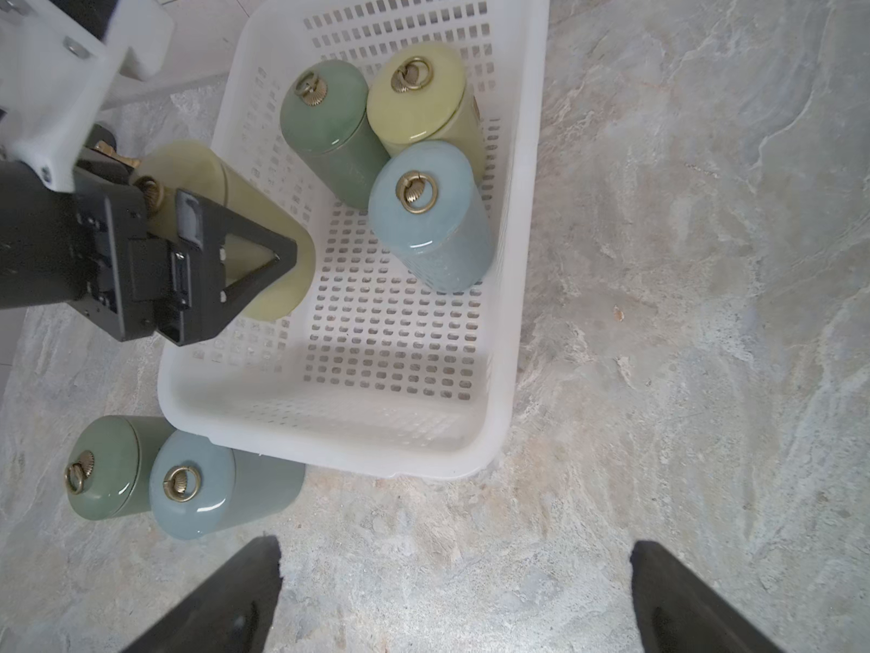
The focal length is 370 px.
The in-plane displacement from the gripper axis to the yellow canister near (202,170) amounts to 14 cm left and 8 cm up.
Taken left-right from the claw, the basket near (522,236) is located 4 cm right.
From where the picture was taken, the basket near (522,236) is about 22 cm away.
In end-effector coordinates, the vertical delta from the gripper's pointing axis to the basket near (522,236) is 4 cm up.
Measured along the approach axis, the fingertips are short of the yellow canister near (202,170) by 15 cm.
